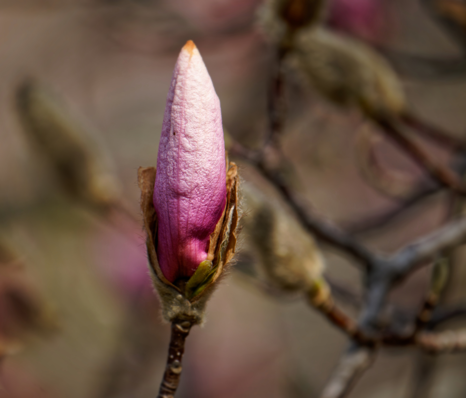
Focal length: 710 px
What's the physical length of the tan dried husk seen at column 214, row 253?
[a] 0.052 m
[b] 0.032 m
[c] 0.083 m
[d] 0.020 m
[b]
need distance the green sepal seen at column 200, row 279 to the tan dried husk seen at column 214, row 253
0.006 m
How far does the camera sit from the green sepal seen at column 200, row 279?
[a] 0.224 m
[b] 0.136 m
[b]
